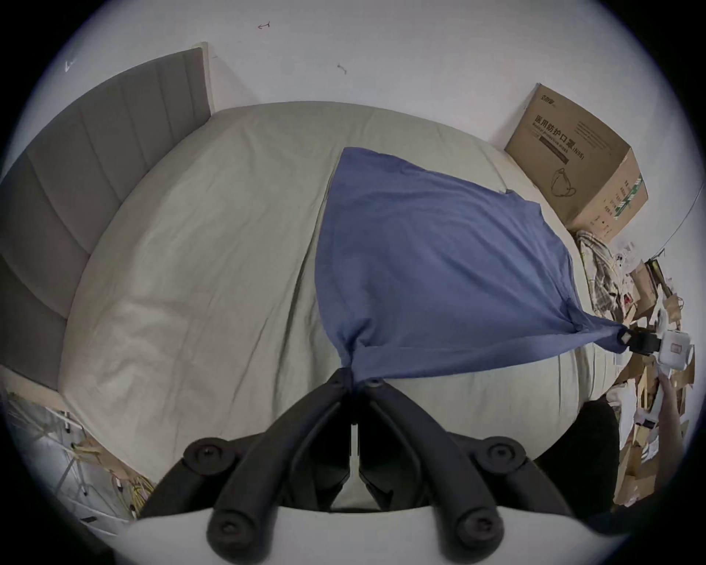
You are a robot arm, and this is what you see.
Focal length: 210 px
Measure the point at (222, 279) to the point at (406, 104), straight line. Give it in centimeters. A rough figure will do. Leave out the unit. Answer: 101
the depth at the point at (222, 279)? Give it in centimeters. A rough figure will do. Leave out the unit. Answer: 24
Does the point at (482, 132) or the point at (243, 127) sit farther from the camera? Answer: point at (482, 132)
How far apart are the point at (425, 383) and the point at (243, 127) in real space, point to point? Give it in centimeters. A rough figure will do. Leave out the unit. Answer: 80
Tell me how far into the scene the point at (234, 279) sits, measured from the camera. Give it in centimeters. A rough figure will do. Leave out the unit. Answer: 24
Let me know the depth of the point at (425, 383). Give it in centimeters. A rough figure will do. Leave out the unit. Answer: 22
Estimate how far from the lens the point at (406, 104) is. Give it in centimeters. A rough figure will do. Leave out the unit. Answer: 70
What's the camera's distance to the point at (421, 196)? Give it in centimeters. A rough figure will do. Leave out the unit. Answer: 38
